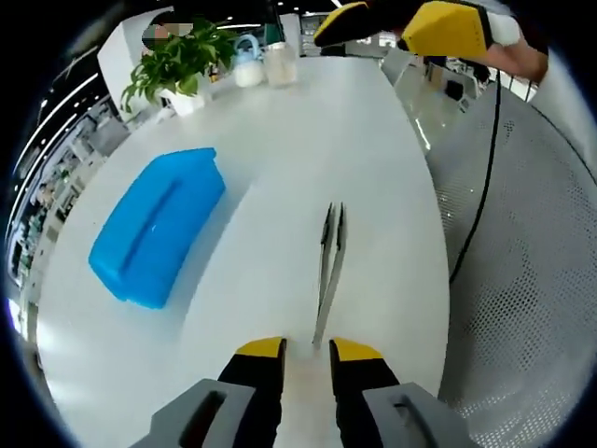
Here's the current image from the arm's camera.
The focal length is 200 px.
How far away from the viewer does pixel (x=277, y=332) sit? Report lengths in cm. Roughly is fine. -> 13 centimeters.
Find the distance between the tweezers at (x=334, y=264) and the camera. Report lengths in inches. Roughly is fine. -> 6 inches.
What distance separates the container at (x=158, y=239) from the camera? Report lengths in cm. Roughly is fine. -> 12 centimeters.
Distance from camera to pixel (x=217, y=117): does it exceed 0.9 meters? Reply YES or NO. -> NO.
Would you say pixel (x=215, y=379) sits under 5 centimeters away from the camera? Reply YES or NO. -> NO.
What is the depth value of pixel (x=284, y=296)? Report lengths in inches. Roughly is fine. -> 6 inches.
